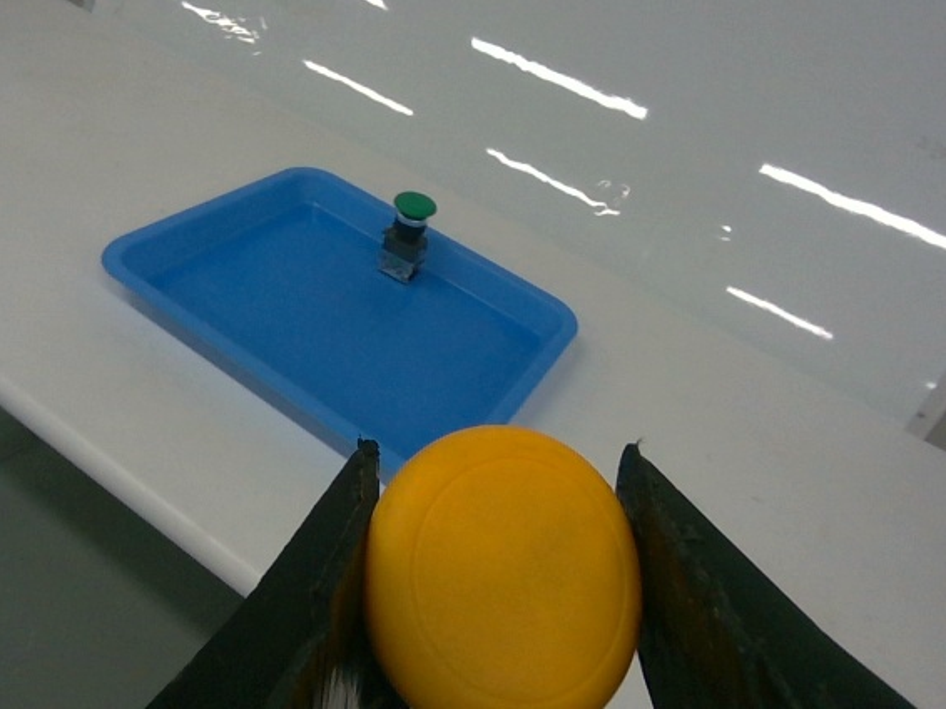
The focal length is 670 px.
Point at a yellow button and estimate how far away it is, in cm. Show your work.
Pixel: (503, 574)
Edges: (366, 567), (637, 567)
Apparent size = 637 - 366 = 271 px
Actual size ≈ 3.5 cm
Depth = focal length · actual size / apparent size = 670 · 3.5 / 271 = 8.7 cm
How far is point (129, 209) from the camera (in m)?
0.604
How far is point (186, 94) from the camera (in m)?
0.811
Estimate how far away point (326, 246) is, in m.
0.626
